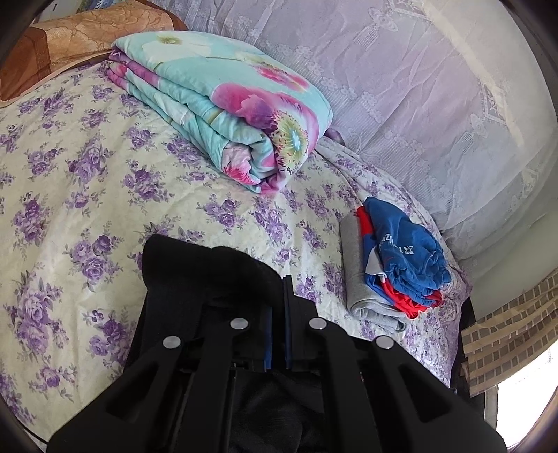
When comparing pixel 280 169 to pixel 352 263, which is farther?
pixel 352 263

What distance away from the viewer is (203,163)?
0.277m

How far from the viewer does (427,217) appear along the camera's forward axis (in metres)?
0.613

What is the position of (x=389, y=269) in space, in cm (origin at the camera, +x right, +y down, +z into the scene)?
(16.8, 6.1, 28.7)

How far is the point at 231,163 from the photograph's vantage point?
27.2 centimetres

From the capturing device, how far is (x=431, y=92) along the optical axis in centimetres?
41.1

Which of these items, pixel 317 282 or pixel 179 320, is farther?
pixel 317 282

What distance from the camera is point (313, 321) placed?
8.1cm

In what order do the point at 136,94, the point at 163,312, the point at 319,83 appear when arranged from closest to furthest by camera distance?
the point at 163,312, the point at 136,94, the point at 319,83

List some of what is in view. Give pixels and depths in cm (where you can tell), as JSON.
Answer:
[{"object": "folded floral quilt", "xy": [223, 105], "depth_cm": 24.8}, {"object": "purple-flowered sheet", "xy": [70, 181]}, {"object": "lace curtain", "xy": [419, 87]}]

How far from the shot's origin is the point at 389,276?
0.969 feet

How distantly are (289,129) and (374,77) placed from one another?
42.9 centimetres

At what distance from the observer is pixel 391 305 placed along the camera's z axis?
341 mm

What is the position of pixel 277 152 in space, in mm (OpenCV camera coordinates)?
(0, -100, 267)

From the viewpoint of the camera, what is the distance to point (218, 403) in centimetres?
4.1

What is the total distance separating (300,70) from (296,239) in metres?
0.501

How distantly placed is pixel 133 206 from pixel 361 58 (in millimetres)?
638

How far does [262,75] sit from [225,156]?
21.1cm
